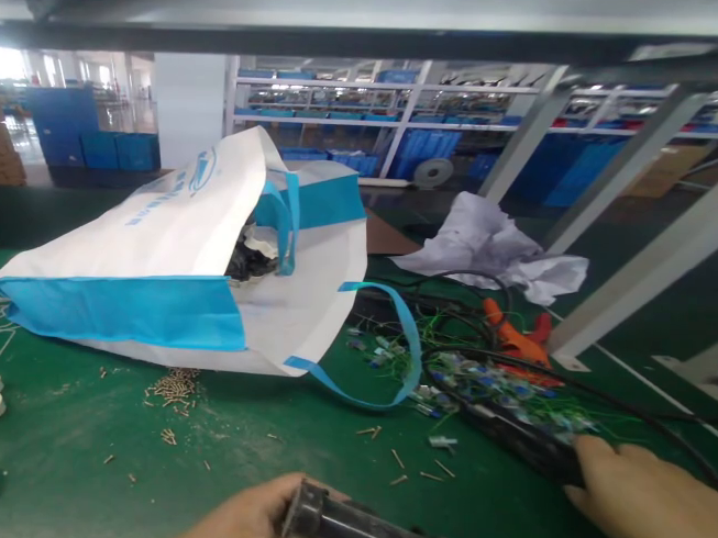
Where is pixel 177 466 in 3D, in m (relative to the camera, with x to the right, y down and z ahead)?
(-0.151, 0.236, 0.270)

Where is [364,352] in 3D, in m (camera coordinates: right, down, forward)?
(0.005, 0.147, 0.494)

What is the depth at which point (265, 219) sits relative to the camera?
2.113ft

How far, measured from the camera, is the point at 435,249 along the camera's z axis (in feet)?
2.515

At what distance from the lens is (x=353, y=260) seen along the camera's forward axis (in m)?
0.578

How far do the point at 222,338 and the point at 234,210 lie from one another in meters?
0.159

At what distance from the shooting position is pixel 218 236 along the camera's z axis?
283 millimetres

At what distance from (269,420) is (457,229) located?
56.7cm

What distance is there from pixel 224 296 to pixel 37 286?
27.6 cm

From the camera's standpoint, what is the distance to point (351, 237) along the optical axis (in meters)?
0.589

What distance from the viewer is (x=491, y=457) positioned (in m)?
0.402

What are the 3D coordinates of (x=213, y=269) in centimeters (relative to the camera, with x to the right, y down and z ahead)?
(-10.8, 0.0, 25.5)

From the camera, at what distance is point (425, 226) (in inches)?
44.16

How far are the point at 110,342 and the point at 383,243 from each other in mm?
626

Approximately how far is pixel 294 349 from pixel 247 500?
0.220 m

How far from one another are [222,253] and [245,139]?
0.625 feet

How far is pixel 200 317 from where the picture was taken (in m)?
0.277

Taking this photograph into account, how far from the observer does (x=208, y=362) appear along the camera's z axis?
12.74 inches
